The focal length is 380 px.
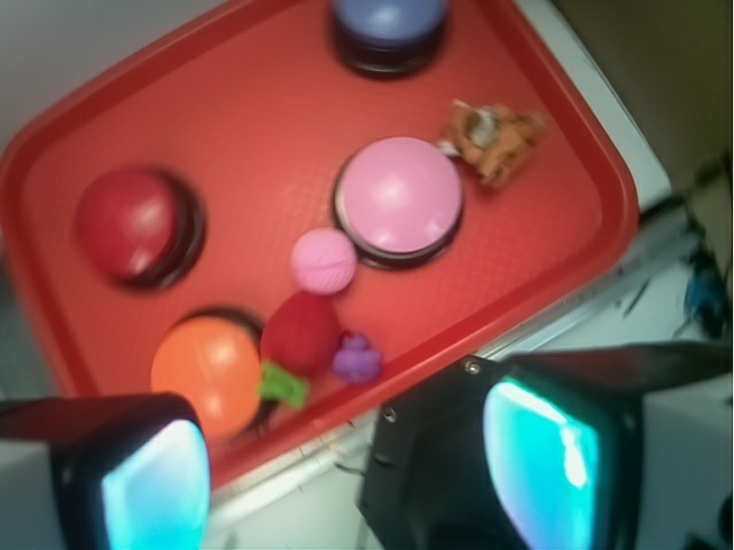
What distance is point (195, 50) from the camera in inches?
10.93

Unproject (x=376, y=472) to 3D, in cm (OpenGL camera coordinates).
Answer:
(1.7, -11.9, -23.0)

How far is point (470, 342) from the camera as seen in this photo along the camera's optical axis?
23.6 centimetres

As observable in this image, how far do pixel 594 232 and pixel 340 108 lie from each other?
7.86 inches

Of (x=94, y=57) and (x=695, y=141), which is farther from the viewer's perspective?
(x=94, y=57)

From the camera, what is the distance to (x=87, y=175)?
0.276 meters

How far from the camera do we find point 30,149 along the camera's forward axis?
27.5cm

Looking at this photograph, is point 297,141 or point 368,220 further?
point 297,141

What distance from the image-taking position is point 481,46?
0.270 meters

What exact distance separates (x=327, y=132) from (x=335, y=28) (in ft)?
0.241

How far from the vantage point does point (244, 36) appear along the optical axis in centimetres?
28.0

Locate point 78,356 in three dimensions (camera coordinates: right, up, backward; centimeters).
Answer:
(-19.5, -5.5, -26.2)

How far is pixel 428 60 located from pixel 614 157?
144mm

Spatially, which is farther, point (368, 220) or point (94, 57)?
point (94, 57)

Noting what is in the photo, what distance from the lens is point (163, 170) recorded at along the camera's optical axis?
0.874 feet

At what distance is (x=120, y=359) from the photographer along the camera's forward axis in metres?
0.262

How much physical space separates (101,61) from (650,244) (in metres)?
0.433

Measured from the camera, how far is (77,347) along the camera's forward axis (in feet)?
0.867

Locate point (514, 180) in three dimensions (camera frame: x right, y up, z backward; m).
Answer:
(0.116, 0.070, -0.260)

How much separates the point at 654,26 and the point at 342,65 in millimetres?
209

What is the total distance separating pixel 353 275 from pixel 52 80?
29.2 cm
